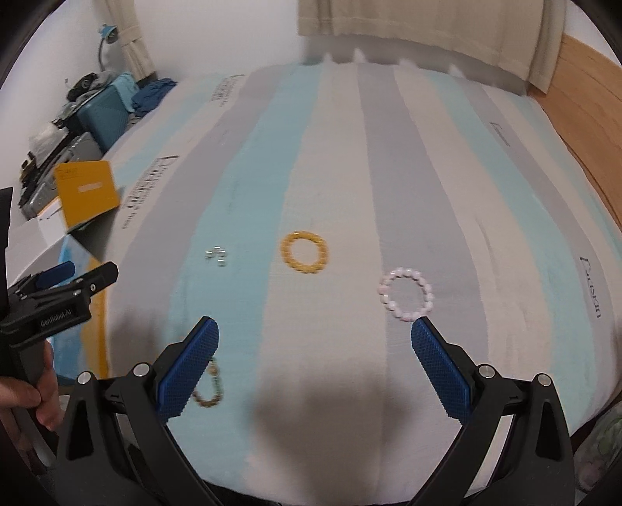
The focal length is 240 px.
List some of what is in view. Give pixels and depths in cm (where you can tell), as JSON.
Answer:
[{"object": "box", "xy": [85, 195]}, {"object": "orange bracelet", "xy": [304, 252]}, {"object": "earrings", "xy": [218, 253], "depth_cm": 33.9}, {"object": "pink bracelet", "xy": [406, 294]}, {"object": "brown bracelet", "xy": [207, 385]}]

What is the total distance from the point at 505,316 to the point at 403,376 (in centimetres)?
18.2

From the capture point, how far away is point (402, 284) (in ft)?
0.987

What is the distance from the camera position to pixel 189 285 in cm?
31.1

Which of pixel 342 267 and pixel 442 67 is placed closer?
pixel 342 267

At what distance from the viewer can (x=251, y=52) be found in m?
0.798

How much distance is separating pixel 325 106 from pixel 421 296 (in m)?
0.600

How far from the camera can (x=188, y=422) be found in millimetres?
211

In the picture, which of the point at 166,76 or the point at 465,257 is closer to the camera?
the point at 465,257

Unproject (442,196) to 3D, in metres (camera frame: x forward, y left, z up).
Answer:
(0.391, -0.230, 0.106)

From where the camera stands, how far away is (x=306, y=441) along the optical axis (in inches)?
8.06

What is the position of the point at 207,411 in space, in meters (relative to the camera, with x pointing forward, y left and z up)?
(0.221, 0.133, -0.189)

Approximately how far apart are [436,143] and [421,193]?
0.722 ft

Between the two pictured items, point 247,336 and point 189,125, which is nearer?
point 247,336

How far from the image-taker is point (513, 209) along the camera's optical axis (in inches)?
14.61

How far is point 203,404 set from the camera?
225mm

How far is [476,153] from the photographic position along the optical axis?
0.482 meters

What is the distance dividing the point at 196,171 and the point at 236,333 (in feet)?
1.271
